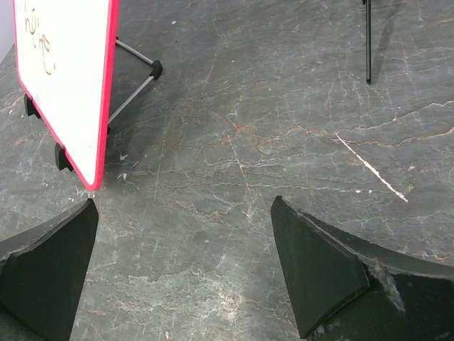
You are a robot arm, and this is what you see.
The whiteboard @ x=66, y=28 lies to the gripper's left.
